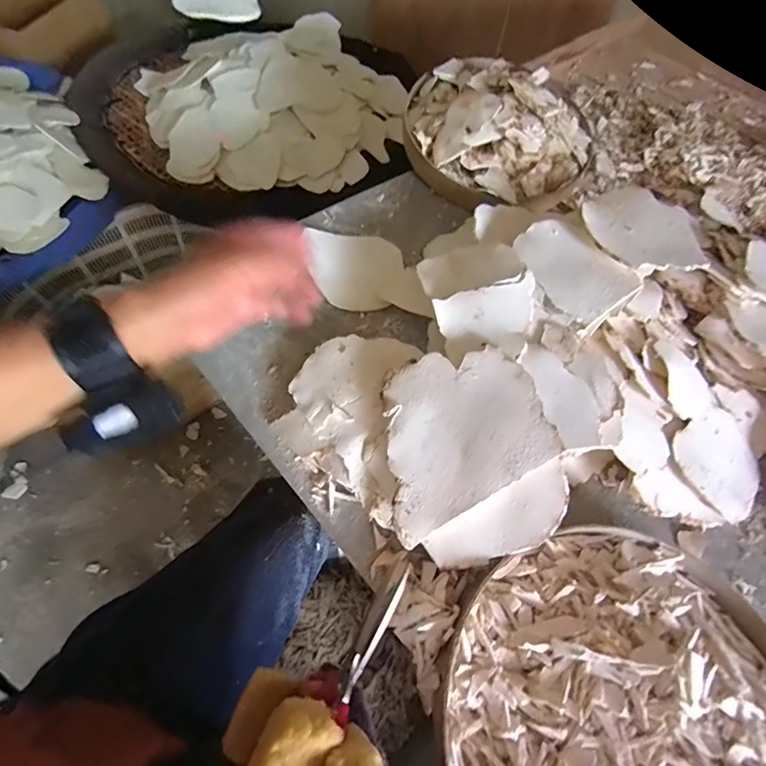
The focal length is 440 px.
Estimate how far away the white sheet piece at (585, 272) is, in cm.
52.7
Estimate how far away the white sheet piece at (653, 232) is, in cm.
56.6
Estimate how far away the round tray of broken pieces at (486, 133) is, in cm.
70.1
